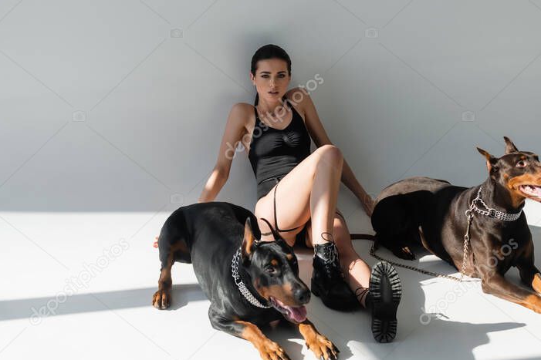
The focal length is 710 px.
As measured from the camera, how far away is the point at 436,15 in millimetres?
4057

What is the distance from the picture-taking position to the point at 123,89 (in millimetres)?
3936

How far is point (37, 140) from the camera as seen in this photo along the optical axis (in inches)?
157

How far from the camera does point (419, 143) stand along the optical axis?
14.0ft

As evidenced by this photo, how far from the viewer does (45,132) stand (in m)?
3.98

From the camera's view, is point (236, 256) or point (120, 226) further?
point (120, 226)

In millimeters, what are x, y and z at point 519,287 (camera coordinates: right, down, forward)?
(1006, 436, 2948)

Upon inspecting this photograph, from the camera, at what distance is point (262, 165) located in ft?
12.0

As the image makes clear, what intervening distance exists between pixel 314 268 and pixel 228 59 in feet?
4.72

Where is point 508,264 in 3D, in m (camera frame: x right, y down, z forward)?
(0.98, 0.35, 3.00)

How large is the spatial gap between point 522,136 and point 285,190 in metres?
1.79

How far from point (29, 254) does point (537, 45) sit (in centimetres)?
308

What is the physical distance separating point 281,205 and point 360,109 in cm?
111

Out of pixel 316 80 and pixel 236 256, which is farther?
pixel 316 80

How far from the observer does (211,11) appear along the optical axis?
383 centimetres

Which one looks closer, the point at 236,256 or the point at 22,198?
the point at 236,256

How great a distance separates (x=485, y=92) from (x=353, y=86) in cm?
80

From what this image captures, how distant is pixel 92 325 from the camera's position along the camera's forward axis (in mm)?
2885

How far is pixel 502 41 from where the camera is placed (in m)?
4.18

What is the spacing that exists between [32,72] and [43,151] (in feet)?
1.49

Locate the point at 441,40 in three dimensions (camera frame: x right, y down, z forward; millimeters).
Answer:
(976, -802, 4110)
